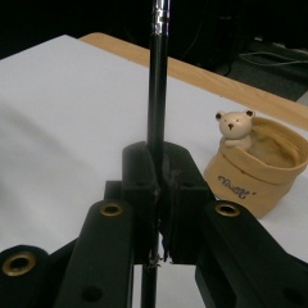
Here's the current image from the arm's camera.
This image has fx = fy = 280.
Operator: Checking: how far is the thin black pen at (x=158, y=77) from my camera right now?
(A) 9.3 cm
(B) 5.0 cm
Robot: A
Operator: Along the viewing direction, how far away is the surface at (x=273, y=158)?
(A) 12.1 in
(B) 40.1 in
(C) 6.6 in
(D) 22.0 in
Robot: A
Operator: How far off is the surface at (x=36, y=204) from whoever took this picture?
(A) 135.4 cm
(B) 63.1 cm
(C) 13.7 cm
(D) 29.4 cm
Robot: D
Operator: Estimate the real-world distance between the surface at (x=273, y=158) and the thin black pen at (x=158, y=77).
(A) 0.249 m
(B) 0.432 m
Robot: A
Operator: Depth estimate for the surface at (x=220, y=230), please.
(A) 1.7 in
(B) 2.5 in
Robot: B
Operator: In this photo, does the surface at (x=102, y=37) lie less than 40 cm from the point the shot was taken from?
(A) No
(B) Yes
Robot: A
